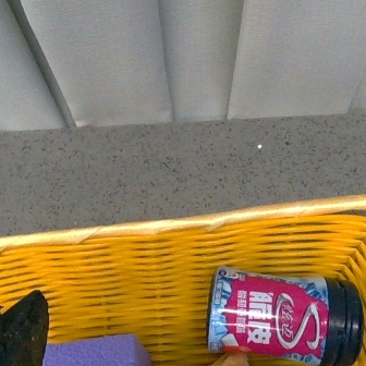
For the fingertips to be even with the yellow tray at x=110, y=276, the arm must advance 13.3 centimetres.
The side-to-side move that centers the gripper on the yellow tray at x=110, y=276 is 5.5 centimetres to the left.
